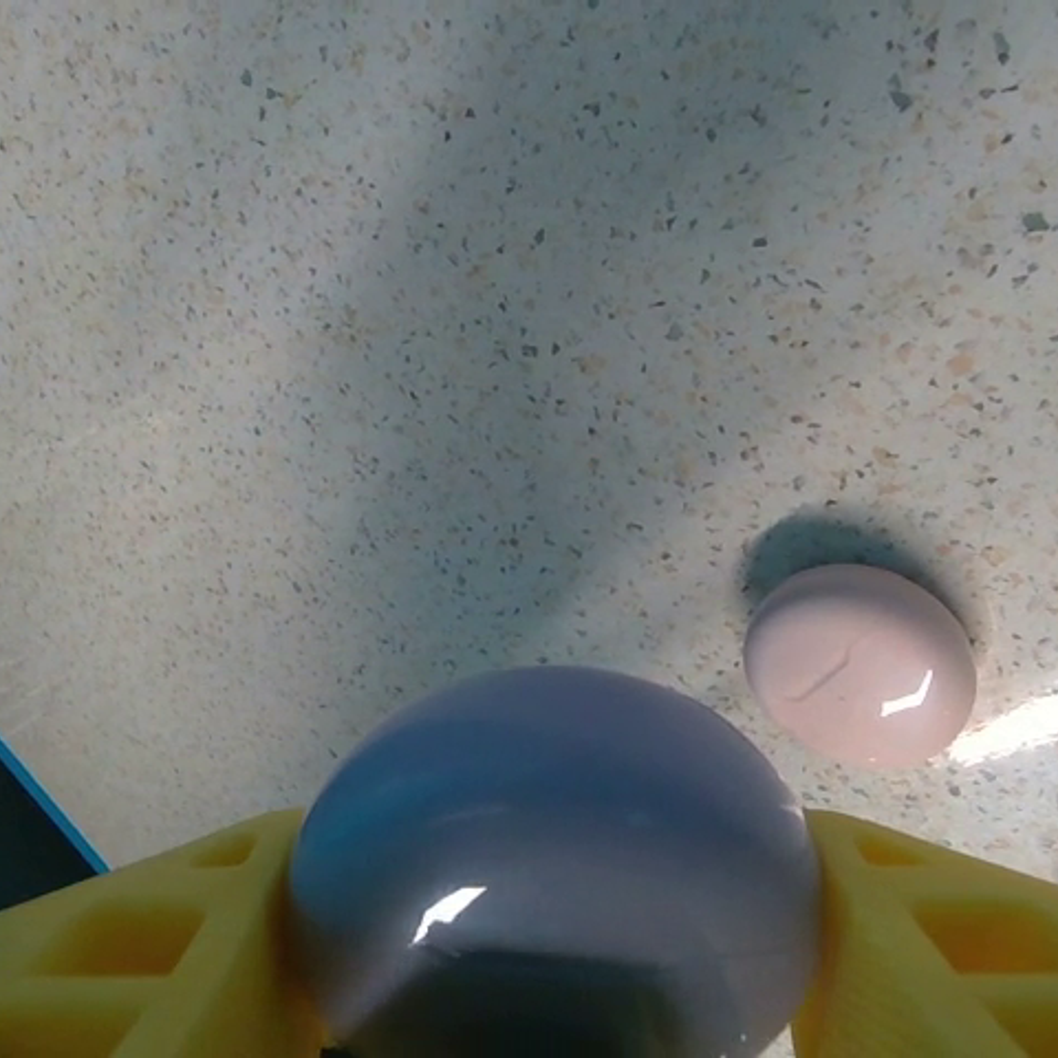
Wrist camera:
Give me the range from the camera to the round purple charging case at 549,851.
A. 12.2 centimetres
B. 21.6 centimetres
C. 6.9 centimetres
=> C. 6.9 centimetres
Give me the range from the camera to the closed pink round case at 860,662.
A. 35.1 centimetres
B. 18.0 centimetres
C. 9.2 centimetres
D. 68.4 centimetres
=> B. 18.0 centimetres
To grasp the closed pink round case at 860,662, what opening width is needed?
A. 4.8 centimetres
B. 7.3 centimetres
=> A. 4.8 centimetres
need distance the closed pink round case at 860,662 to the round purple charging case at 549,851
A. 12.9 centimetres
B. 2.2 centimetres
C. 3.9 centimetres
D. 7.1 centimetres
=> A. 12.9 centimetres
